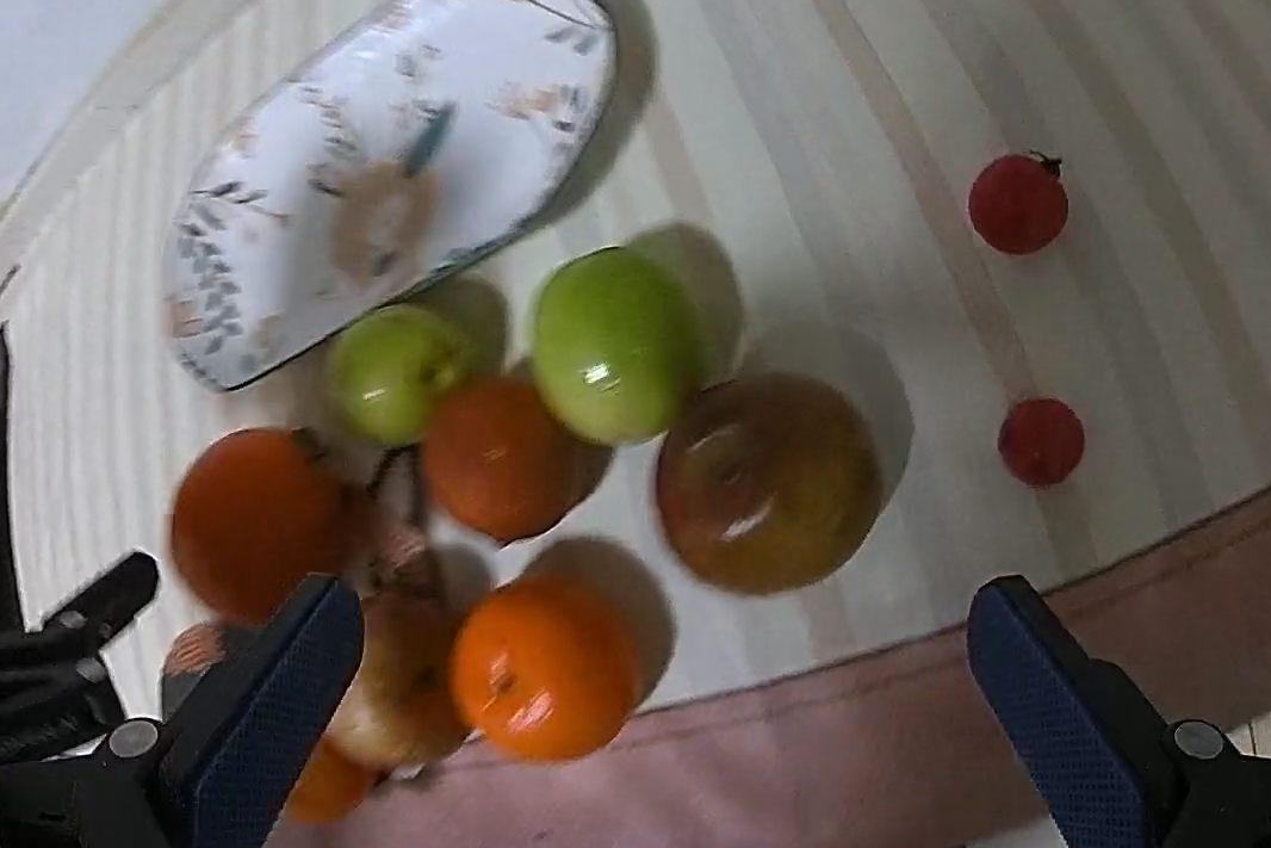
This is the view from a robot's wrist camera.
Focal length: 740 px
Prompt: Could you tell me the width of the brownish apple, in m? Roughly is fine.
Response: approx. 0.06 metres

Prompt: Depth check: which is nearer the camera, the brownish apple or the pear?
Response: the brownish apple

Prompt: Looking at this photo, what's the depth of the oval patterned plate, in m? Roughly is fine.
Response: approx. 0.31 metres

